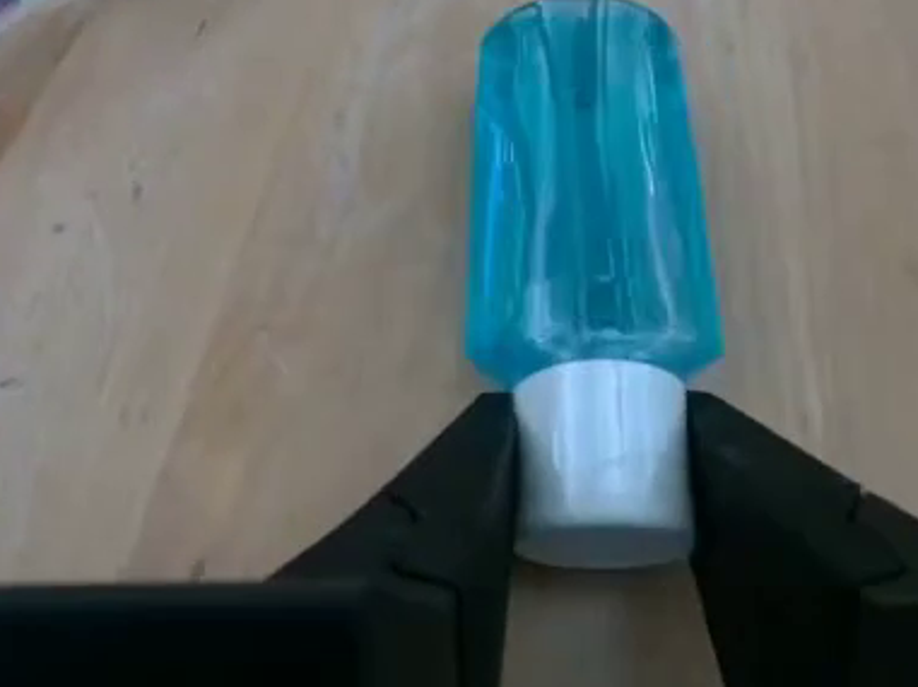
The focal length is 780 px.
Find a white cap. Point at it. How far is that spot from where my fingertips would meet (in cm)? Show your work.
Where the fingertips would meet: at (592, 424), depth: about 10.9 cm
White cap: at (605, 519), depth: about 8.4 cm
Ahead = object depth - fingertip depth = 8.4 - 10.9 = -2.5 cm
Right of the fingertips: about -0.1 cm
Down from the fingertips: about 0.6 cm
Distance = sqrt(ahead^2 + right^2 + down^2) = sqrt((-2.5)^2 + (-0.1)^2 + 0.6^2) = 2.6 cm
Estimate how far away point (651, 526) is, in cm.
8.5
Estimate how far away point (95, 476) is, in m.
0.095
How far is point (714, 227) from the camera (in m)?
0.119
